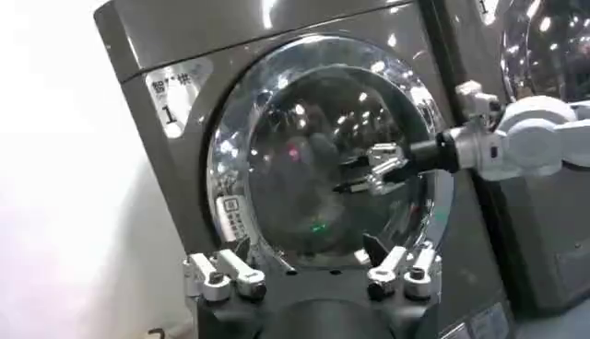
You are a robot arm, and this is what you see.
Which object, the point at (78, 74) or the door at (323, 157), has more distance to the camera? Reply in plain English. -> The point at (78, 74) is deeper.
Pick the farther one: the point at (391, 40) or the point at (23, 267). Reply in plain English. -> It's the point at (23, 267).
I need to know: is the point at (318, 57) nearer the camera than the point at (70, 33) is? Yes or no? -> yes
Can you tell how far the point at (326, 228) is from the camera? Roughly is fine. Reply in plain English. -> I'd say 0.62 meters.
